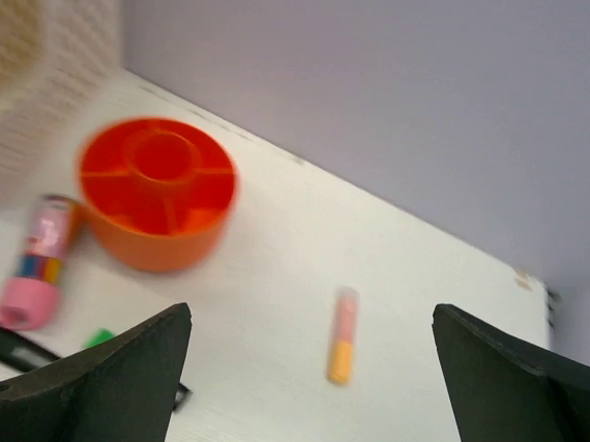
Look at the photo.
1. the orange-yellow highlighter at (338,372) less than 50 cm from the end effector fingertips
Yes
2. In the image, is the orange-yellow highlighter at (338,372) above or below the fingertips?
Below
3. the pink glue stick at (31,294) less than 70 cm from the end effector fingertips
Yes
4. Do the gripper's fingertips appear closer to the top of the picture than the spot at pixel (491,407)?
Yes
